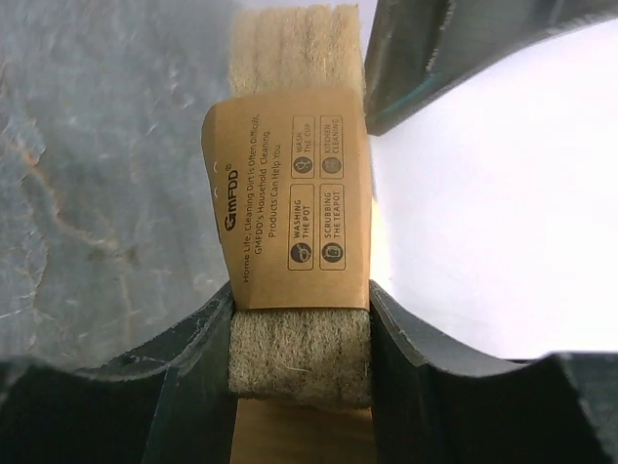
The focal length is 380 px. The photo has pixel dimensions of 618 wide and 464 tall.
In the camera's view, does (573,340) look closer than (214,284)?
No

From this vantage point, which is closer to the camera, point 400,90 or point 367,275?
point 367,275

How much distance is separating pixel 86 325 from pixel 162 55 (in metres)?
0.22

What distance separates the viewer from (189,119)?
329 millimetres

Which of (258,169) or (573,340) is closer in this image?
(258,169)

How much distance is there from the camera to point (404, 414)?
0.08 meters

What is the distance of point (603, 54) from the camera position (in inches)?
22.88

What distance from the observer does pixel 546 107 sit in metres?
0.61

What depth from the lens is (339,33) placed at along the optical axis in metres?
0.14

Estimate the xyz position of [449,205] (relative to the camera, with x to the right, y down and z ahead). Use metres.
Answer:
(0.251, -0.047, 0.681)

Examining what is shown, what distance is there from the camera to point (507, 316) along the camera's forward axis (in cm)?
62.5

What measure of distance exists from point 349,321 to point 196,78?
30.4cm

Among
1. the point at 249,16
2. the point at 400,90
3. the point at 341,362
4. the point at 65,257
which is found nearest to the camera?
the point at 341,362

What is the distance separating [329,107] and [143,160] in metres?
0.20

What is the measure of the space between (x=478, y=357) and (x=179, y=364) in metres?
0.06

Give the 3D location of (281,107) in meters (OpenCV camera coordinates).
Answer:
(-0.010, -0.043, 0.133)

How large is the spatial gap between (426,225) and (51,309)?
0.61m

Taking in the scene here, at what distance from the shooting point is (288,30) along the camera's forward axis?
14.5 centimetres

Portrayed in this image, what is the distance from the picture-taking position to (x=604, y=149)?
0.57 m

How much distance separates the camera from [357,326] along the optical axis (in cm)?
11.5

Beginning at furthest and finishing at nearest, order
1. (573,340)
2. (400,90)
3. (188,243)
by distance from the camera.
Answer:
(573,340) → (188,243) → (400,90)

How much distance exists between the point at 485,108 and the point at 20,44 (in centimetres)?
65.7

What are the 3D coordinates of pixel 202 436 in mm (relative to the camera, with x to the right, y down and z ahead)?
(-23, 44, 82)
